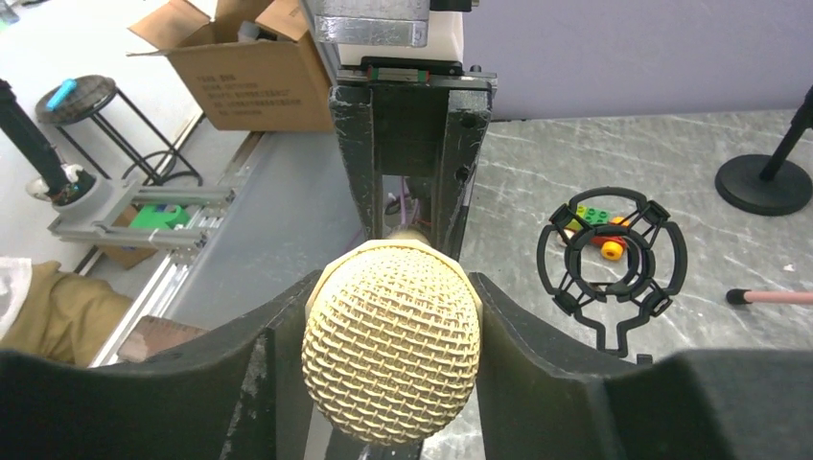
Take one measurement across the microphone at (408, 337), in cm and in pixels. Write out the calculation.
Actual size ≈ 4.4 cm
Edges: (304, 337), (479, 337)
Size in pixels = 479 − 304 = 175 px
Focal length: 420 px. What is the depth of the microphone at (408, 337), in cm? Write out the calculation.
Depth = focal length × actual size ÷ size in pixels = 420 × 4.4 ÷ 175 = 10.6 cm
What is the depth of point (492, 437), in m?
0.103
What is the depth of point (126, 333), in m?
0.720
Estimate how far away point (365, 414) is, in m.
0.098
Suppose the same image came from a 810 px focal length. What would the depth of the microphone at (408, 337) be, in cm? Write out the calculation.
Depth = focal length × actual size ÷ size in pixels = 810 × 4.4 ÷ 175 = 20.4 cm
